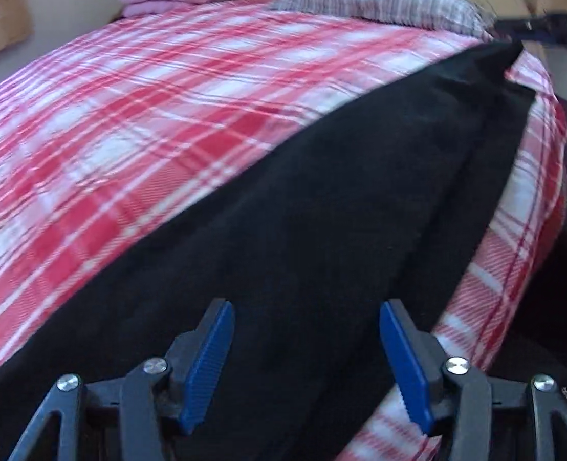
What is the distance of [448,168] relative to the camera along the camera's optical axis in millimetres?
204

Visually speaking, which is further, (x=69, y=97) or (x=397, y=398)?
(x=69, y=97)

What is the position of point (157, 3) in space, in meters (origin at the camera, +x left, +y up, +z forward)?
(0.526, 0.902, 0.945)

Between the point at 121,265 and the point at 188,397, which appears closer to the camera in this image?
the point at 188,397

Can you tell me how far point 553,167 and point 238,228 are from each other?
0.30 m

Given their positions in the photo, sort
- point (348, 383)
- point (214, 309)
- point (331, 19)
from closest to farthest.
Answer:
point (214, 309)
point (348, 383)
point (331, 19)

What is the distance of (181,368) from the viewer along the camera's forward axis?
7.5 centimetres

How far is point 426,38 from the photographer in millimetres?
437

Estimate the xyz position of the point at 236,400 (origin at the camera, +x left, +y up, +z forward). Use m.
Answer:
(0.023, -0.079, 0.130)

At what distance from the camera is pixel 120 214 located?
21.3 cm

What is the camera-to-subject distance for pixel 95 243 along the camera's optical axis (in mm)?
196

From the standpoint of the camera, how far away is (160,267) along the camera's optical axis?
173 millimetres

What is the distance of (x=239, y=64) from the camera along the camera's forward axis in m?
0.42

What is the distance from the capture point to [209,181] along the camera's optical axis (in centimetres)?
23.5

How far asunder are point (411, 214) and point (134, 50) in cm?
68.5

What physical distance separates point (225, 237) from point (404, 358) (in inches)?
5.10

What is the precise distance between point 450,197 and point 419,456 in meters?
0.16

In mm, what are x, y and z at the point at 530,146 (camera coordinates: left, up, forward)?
(-213, 72, 203)

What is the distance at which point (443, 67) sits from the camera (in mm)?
265

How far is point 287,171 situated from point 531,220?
18.7 cm

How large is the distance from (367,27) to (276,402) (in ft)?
2.35

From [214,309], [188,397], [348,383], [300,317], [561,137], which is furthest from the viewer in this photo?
[561,137]

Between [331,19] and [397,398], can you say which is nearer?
[397,398]
